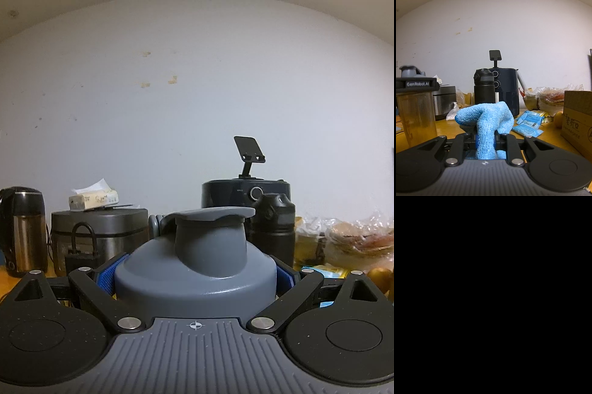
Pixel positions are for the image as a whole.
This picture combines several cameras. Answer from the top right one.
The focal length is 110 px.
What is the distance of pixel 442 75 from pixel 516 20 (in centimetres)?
99.0

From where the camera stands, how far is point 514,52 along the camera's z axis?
1.014m

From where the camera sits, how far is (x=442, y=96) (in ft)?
2.016

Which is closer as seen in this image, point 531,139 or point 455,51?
point 531,139

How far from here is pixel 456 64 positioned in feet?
3.501

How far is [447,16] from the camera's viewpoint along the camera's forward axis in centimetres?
102.7

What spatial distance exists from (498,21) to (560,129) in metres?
1.143

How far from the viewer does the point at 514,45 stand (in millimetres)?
1007

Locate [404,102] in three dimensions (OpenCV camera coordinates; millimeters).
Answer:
(-164, 7, 158)

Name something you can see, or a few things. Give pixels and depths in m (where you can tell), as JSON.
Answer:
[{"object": "blue cloth", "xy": [486, 119], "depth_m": 0.108}, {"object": "cardboard box", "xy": [583, 123]}, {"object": "table", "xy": [551, 135], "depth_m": 0.364}, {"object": "container", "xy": [417, 114], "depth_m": 0.173}]

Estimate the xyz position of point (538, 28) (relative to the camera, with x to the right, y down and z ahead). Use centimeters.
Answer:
(49.0, -74.8, 96.4)

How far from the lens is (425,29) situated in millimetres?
1062

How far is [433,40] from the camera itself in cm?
106.6

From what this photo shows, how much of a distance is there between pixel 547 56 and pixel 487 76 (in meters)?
0.911

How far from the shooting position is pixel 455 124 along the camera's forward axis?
547 millimetres

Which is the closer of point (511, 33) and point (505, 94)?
point (505, 94)

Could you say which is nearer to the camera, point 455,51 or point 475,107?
point 475,107

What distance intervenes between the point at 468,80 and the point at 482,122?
3.316 ft
